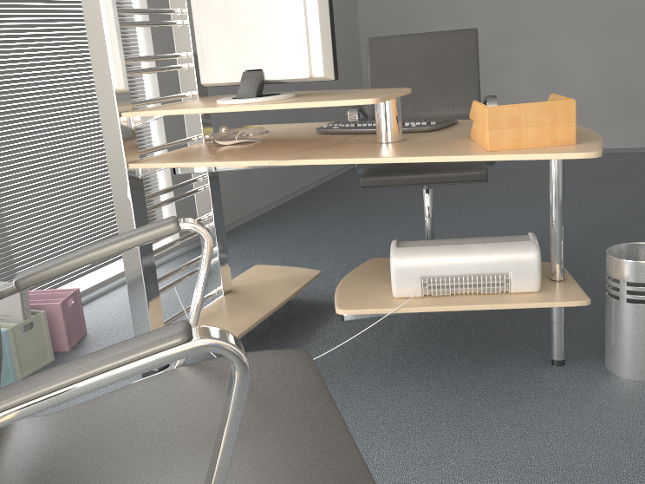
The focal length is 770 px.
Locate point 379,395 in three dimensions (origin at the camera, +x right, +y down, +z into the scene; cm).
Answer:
(17, 47, 232)

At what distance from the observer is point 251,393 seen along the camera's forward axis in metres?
1.14

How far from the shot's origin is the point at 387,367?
8.26 ft

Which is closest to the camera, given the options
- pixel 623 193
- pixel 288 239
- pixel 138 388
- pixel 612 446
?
pixel 138 388

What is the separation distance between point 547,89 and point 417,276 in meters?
4.45

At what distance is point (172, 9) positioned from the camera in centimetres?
266

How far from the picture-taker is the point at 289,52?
226cm

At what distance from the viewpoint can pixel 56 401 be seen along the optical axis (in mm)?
719

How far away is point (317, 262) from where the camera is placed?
3.80 meters

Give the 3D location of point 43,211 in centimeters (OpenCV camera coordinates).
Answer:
(-121, -13, 336)

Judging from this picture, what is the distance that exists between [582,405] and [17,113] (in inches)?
97.1

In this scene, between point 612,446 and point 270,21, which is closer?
point 612,446

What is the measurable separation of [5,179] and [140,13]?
108 centimetres

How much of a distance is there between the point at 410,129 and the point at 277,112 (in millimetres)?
2868

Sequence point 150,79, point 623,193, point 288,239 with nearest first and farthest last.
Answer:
point 150,79
point 288,239
point 623,193

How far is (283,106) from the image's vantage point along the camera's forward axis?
213 cm

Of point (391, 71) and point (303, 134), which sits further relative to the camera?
point (391, 71)

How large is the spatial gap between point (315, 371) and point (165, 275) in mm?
1523

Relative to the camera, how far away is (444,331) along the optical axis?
277cm

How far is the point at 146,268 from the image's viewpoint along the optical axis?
98.6 inches

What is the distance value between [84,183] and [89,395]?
1386 millimetres

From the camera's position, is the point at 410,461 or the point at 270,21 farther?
the point at 270,21

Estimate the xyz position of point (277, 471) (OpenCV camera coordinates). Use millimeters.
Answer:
(-54, 277, 927)
